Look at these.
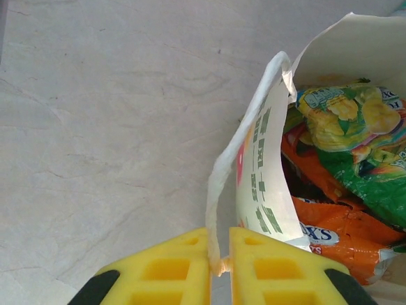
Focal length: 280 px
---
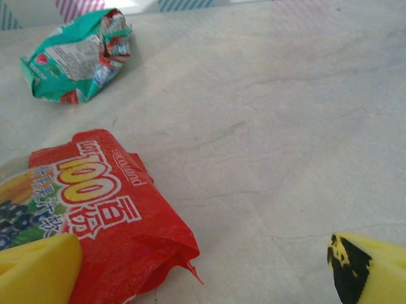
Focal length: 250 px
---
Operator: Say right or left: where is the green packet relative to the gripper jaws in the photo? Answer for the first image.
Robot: right
